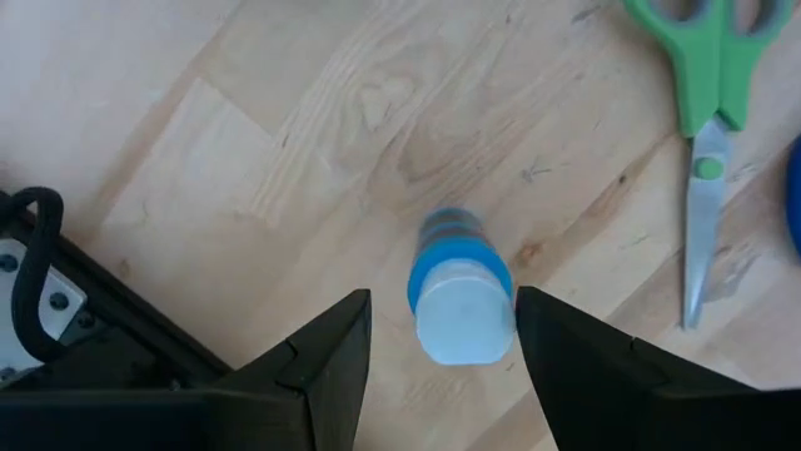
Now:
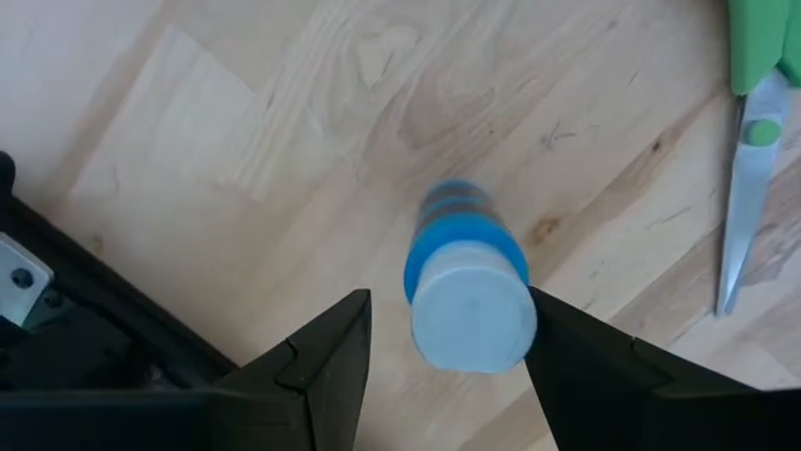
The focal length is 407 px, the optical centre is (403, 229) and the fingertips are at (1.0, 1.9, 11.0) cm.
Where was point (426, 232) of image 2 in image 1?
[425, 252]
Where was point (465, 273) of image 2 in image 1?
[460, 283]
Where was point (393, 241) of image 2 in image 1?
[395, 262]
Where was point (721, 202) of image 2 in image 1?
[680, 227]
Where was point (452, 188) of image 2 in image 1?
[446, 215]
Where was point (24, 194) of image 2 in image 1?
[63, 227]
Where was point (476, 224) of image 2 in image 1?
[468, 245]
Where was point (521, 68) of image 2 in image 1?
[503, 113]
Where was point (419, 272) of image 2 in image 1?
[421, 284]
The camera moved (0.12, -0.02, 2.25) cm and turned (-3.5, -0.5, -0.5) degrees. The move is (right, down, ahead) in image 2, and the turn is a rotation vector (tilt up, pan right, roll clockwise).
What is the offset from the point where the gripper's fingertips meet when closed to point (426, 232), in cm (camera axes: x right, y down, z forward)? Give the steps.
Same point in image 1: (425, 252)
Lens distortion: small
Without the rotation = (425, 252) rotated by (3.5, 0.5, 0.5) degrees = (428, 227)
Disparity in y = 227 - 232 = -5 px, too small to triangulate
Depth by eye ≈ 11.0 cm
Right of the camera = (x - centre x) × depth / focal length = (426 - 403) × 11.0 / 407 = 0.6 cm
Down from the camera = (y - centre y) × depth / focal length = (232 - 229) × 11.0 / 407 = 0.1 cm
Offset = (right, down, depth) - fingertips = (0.6, 0.1, 11.0) - (1.0, 1.9, 11.0) = (-0.4, -1.8, 0.0) cm
Between the fingers? maybe
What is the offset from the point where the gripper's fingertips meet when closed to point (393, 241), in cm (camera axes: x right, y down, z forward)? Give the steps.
Same point in image 1: (395, 262)
Lens distortion: small
Without the rotation = (395, 262) rotated by (3.5, 0.5, 0.5) degrees = (398, 237)
Disparity in x = 398 - 393 = 5 px, too small to triangulate
Depth by eye ≈ 18.6 cm
Right of the camera = (x - centre x) × depth / focal length = (393 - 403) × 18.6 / 407 = -0.5 cm
Down from the camera = (y - centre y) × depth / focal length = (241 - 229) × 18.6 / 407 = 0.5 cm
Offset = (right, down, depth) - fingertips = (-0.5, 0.5, 18.6) - (1.0, 1.9, 11.0) = (-1.5, -1.4, 7.6) cm
Between the fingers? no
